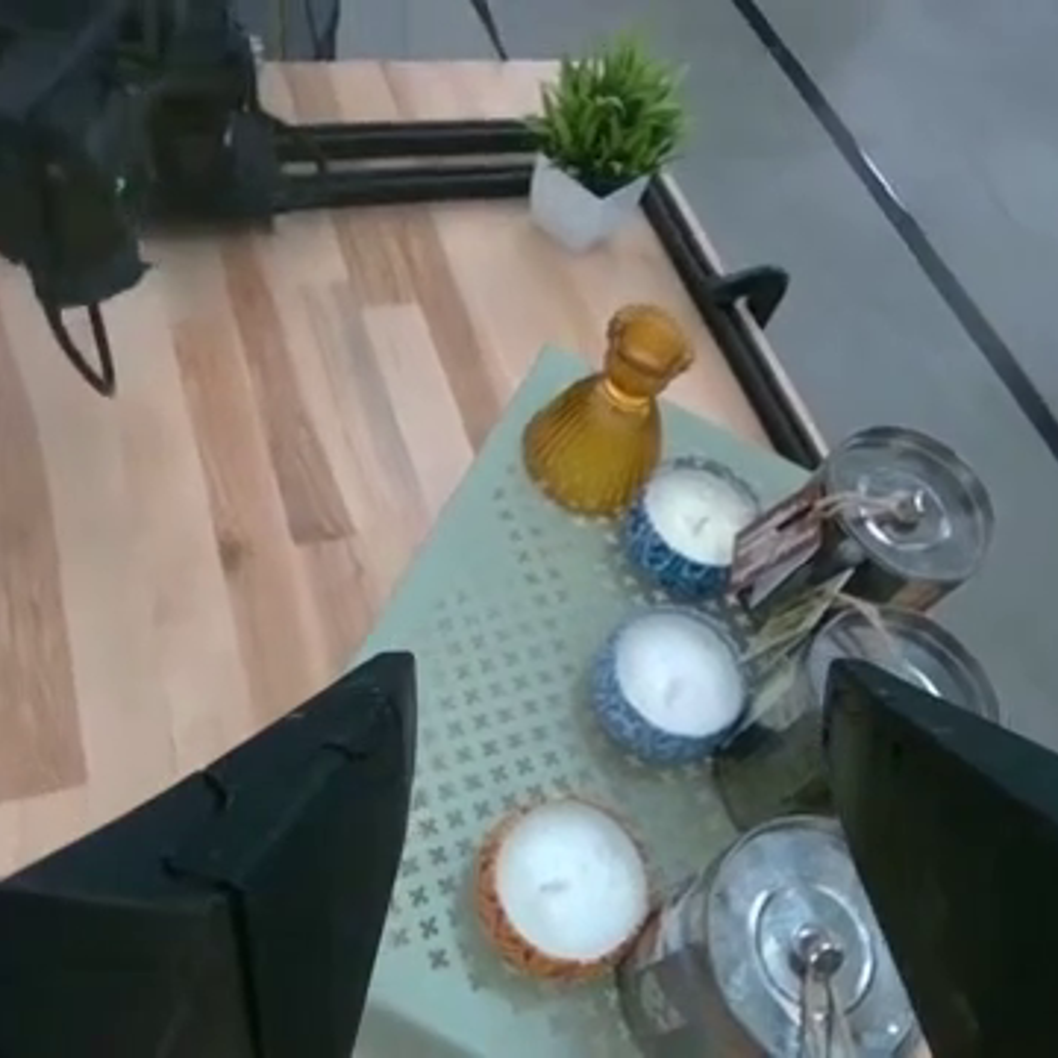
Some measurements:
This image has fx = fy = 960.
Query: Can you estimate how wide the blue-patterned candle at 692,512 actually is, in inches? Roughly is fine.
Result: 2 in
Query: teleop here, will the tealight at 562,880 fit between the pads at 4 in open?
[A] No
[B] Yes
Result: B
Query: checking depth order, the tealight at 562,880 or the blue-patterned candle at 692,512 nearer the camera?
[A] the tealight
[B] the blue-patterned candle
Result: A
